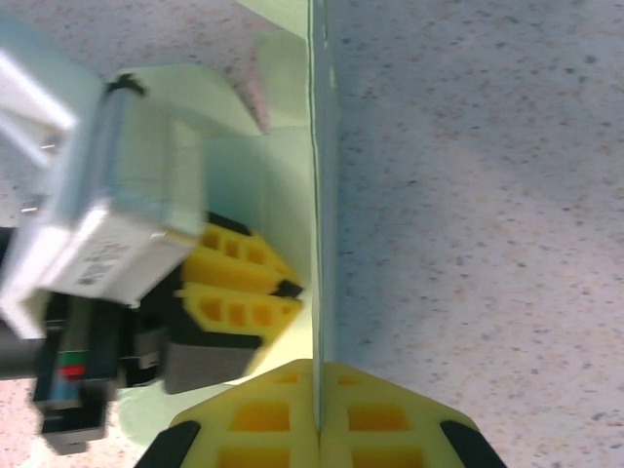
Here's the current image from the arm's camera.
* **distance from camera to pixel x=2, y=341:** 0.121 m.
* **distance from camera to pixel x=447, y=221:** 0.186 m.
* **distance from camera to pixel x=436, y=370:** 0.193 m.
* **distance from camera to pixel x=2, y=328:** 0.119 m.
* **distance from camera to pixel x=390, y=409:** 0.071 m.
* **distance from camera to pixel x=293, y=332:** 0.201 m.
